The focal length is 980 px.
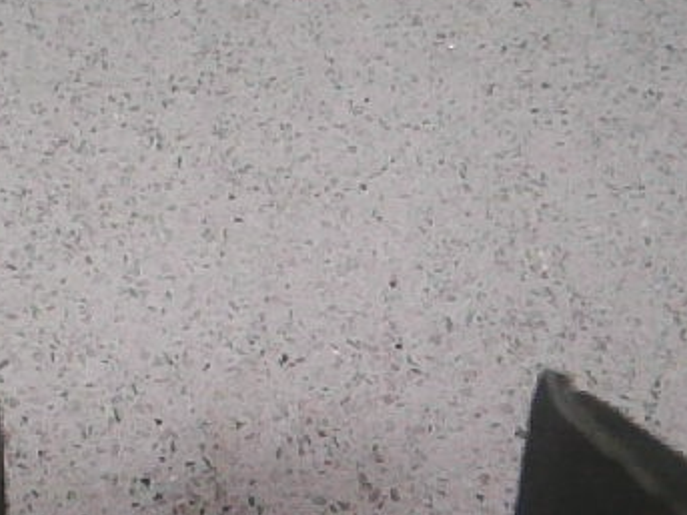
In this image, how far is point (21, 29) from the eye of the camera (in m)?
0.310

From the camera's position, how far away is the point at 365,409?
275mm

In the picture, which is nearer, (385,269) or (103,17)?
(385,269)

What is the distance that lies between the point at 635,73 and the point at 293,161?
12.3 centimetres

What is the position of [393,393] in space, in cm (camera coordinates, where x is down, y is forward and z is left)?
(3.8, 27.8, -1.4)

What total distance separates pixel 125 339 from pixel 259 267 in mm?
44

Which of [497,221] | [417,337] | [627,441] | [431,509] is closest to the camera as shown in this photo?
[627,441]

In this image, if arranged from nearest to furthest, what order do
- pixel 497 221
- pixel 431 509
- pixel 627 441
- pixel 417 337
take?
pixel 627 441 < pixel 431 509 < pixel 417 337 < pixel 497 221

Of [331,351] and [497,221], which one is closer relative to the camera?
[331,351]

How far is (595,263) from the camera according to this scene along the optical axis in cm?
30.6

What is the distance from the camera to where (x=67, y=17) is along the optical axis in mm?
315

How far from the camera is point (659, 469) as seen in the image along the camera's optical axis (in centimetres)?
9.3

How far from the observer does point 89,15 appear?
1.038 ft

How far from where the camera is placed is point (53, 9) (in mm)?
315

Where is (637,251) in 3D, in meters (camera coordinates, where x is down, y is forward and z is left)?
(-0.002, 0.310, -0.089)

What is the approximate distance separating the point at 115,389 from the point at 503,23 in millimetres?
181

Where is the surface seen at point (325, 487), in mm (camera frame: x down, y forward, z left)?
(61, 264, 5)

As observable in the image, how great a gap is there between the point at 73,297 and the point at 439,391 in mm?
107

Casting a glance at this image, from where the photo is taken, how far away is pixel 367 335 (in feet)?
0.932

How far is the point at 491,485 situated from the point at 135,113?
153mm

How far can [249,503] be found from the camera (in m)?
0.259

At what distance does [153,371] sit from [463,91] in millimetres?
138

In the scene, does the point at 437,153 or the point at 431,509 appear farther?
the point at 437,153
